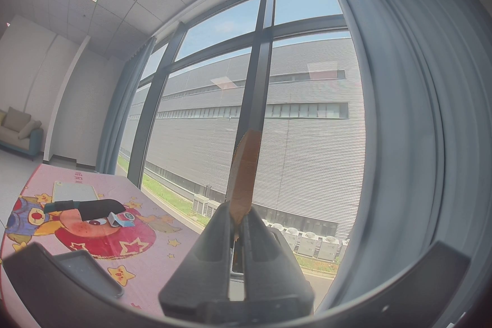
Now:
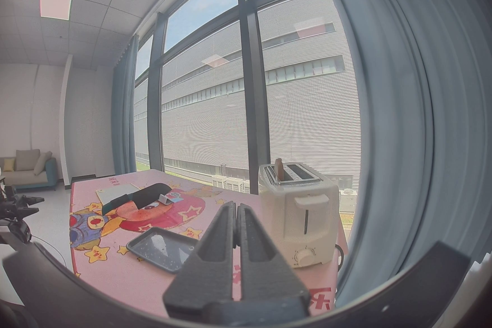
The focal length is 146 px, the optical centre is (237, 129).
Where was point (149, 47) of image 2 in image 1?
[162, 52]
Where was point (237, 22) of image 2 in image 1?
[250, 48]
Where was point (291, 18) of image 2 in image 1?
[306, 54]
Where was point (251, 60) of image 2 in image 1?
[254, 87]
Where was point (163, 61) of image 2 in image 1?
[171, 70]
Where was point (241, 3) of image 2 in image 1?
[257, 30]
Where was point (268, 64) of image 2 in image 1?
[274, 97]
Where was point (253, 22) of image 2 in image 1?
[266, 51]
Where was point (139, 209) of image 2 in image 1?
[83, 221]
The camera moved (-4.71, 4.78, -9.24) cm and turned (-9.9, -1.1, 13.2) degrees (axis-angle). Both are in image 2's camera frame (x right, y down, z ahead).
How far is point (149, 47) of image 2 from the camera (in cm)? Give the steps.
Match in image 1: (162, 52)
Lens distortion: too large to triangulate
Estimated depth ~ 194.0 cm
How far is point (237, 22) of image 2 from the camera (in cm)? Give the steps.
Match in image 1: (250, 48)
Lens distortion: too large to triangulate
Estimated depth ~ 98.6 cm
